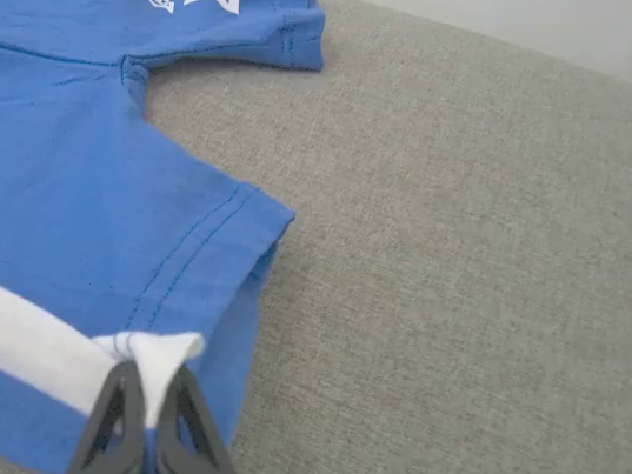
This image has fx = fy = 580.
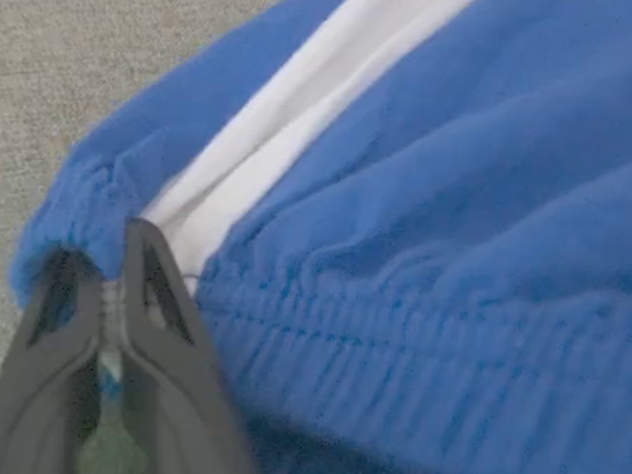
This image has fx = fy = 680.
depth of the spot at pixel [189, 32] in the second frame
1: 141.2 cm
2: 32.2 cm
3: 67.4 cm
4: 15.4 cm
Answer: 4
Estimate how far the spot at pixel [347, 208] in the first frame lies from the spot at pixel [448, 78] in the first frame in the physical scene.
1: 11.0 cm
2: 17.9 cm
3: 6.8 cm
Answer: 1
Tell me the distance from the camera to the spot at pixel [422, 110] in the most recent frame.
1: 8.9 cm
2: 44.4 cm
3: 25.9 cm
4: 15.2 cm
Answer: 4
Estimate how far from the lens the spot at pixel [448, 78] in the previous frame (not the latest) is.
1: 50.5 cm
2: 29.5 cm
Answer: 2
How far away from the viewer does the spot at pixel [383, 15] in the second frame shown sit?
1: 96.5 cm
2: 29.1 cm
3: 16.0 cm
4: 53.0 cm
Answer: 3
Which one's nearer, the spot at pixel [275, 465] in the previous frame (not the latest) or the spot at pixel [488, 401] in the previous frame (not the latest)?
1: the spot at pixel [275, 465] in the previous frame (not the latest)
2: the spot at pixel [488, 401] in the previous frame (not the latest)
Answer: 1
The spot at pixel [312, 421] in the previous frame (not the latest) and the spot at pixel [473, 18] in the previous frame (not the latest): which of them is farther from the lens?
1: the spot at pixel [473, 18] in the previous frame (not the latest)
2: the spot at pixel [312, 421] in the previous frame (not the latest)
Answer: 1
